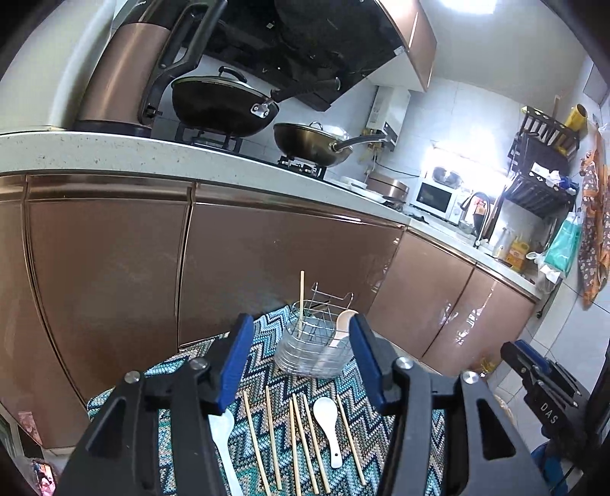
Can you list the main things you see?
Chopsticks, white spoons, a wire basket, two pans, a kettle, a microwave, a black wall rack and cabinets.
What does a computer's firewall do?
It filters network traffic to block unwanted connections.
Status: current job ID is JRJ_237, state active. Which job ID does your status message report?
The status message reports job ID JRJ_237.
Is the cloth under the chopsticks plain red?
No, it's a blue, white and dark zigzag pattern.
camera to the rack at (313, 343) distance pls
Give it in cm. A rough figure will do. Write numbers in words.
thirty-eight centimetres
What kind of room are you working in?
You are in a kitchen with a long counter above glossy brown cabinets.
Pixel (456, 258) — depth? Give it in cm. A rough figure will do. Write numbers in words.
one hundred three centimetres
